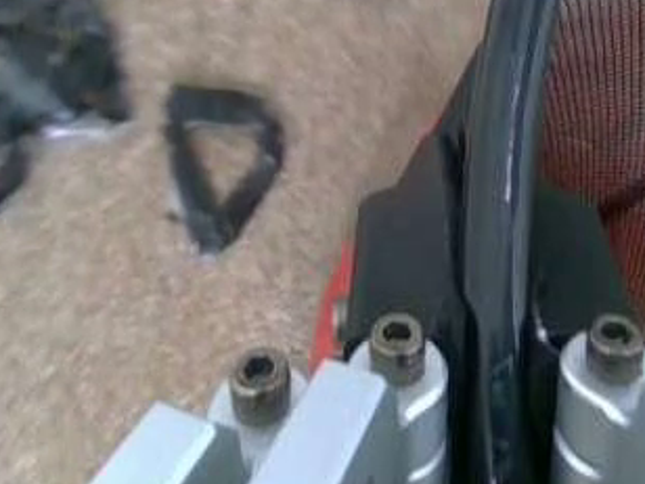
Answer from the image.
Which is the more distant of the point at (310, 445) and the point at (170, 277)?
The point at (170, 277).
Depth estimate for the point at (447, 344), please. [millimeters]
97 mm.
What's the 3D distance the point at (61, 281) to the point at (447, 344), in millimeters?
282 mm.
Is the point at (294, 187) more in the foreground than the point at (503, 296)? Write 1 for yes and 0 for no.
0
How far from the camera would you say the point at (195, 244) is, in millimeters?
351 mm.
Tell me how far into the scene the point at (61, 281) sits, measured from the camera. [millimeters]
342 mm.
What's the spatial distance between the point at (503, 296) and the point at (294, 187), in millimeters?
267 mm.
